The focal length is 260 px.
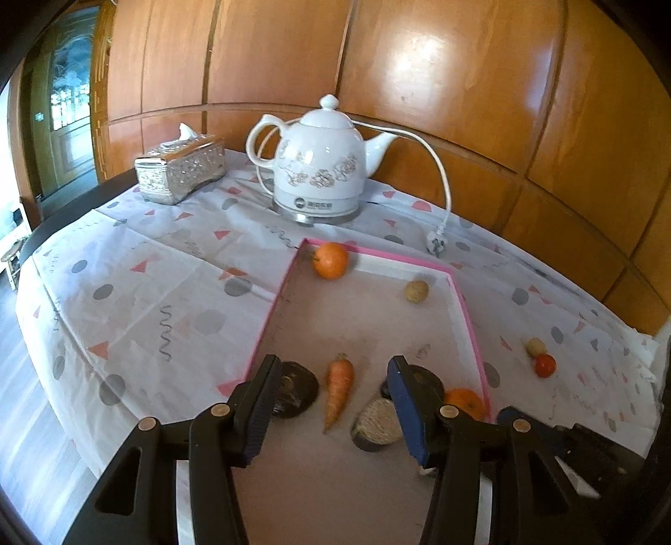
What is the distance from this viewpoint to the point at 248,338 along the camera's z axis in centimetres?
22.0

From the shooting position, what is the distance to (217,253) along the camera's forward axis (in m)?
0.301

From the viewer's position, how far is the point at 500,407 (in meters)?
0.196

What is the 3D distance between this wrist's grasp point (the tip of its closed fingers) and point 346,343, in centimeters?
10.0

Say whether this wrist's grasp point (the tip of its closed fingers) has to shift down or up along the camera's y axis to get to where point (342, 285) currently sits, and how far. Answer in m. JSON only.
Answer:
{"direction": "up", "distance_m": 0.042}

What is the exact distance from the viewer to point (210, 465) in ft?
0.162

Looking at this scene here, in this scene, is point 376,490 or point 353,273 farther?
point 353,273

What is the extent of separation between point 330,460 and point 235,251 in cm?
25.9

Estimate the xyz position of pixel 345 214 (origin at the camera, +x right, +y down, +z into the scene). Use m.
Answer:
(0.020, -0.123, 0.395)

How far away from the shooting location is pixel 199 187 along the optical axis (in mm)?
432

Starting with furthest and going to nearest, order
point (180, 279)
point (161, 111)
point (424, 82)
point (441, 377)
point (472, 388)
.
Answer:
1. point (161, 111)
2. point (424, 82)
3. point (180, 279)
4. point (441, 377)
5. point (472, 388)

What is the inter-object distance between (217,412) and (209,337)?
0.161m

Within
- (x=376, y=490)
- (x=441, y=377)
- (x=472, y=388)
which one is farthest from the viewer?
(x=441, y=377)

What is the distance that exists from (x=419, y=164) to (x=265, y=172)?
301 millimetres

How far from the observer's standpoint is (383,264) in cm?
30.2

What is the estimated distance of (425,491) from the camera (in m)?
0.137

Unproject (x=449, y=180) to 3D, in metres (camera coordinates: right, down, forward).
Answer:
(0.224, -0.213, 0.424)

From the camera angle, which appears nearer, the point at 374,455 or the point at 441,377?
the point at 374,455

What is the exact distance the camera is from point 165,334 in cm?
20.4

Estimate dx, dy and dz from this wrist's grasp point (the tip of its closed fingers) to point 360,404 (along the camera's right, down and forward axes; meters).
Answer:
(0.022, 0.053, 0.056)

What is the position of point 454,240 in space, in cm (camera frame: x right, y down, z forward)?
(22.0, -9.2, 42.3)

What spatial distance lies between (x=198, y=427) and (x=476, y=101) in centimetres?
53.7

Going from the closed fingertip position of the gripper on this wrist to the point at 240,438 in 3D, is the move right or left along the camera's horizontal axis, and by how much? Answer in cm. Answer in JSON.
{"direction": "left", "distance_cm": 2.7}

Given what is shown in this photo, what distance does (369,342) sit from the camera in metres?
0.233

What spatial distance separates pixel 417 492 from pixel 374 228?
0.355 metres

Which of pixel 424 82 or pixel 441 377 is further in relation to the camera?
pixel 424 82

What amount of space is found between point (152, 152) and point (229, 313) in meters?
0.386
